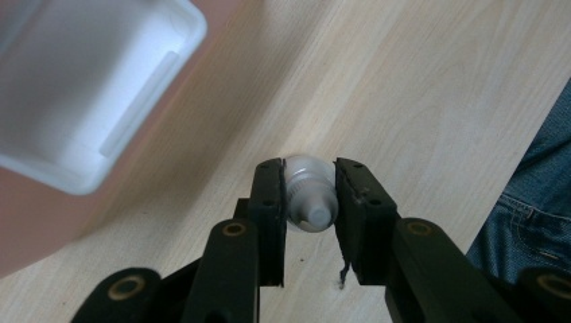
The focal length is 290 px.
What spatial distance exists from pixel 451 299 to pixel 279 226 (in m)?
0.036

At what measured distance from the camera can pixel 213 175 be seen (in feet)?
0.530

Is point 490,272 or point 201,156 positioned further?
point 490,272

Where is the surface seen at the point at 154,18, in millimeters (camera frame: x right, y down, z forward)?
(-27, -30, 60)

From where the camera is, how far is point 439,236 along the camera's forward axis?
0.203 ft

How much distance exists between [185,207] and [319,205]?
106mm

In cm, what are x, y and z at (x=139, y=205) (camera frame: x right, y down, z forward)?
(-8.0, 2.4, 15.9)

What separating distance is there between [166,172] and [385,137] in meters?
0.125

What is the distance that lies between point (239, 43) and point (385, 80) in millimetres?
85

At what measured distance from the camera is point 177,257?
161mm

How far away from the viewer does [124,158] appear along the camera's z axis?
15.8 centimetres

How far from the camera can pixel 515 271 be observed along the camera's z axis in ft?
0.728

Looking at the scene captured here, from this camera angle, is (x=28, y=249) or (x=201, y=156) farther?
(x=201, y=156)

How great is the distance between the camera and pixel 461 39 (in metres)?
0.169

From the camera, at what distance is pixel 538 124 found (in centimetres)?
17.4

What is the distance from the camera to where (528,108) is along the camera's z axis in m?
0.173

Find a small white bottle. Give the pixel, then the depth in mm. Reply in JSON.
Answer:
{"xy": [306, 185], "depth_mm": 86}

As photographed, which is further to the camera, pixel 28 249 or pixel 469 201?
pixel 469 201
